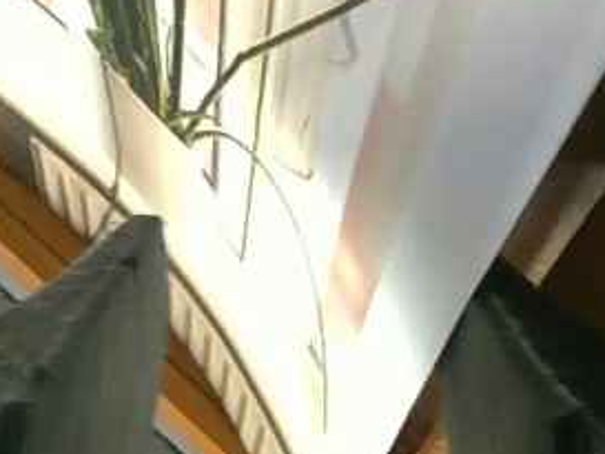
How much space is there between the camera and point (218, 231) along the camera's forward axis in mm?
222

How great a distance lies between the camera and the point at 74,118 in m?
0.26

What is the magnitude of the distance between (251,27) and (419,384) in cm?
7.0

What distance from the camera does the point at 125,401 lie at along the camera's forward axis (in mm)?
120

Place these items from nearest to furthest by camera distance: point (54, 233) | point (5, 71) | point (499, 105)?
point (499, 105) < point (5, 71) < point (54, 233)

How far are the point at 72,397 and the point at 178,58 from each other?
0.11 meters

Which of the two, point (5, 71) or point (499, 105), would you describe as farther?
point (5, 71)

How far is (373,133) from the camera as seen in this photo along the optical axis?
153 mm

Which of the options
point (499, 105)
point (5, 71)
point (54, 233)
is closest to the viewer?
point (499, 105)

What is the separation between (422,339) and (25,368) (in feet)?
0.29

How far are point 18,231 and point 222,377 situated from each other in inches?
3.72

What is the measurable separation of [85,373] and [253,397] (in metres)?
0.17

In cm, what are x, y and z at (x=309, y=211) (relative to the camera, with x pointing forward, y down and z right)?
(18.4, -0.3, 0.1)

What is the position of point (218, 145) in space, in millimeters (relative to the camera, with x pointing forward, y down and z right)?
(199, -17, -17)

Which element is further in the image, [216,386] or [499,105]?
[216,386]

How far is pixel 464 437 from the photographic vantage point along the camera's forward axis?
12.1 centimetres

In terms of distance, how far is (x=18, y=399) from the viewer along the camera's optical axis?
8.1 cm

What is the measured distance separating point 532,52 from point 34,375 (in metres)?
0.07

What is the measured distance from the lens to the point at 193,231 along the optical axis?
0.23 metres

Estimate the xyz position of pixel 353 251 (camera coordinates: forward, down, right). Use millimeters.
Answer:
(177, 4, 9)

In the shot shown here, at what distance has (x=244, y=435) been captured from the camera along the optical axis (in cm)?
28.6

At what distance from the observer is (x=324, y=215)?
0.18m
